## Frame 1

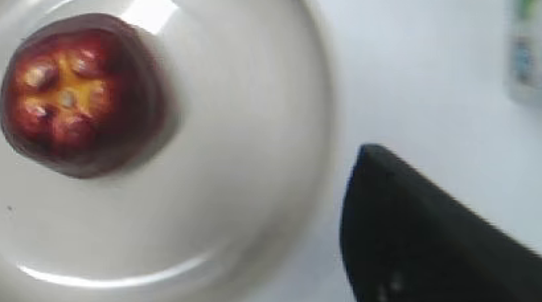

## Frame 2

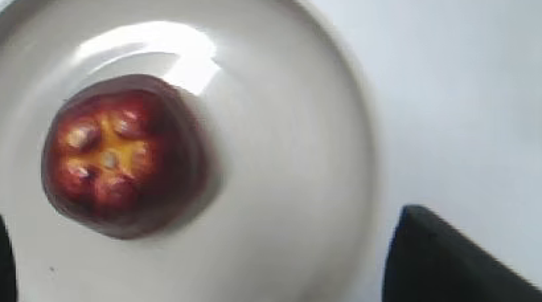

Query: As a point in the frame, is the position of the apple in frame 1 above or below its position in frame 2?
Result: Above.
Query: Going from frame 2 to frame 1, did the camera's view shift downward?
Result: Yes.
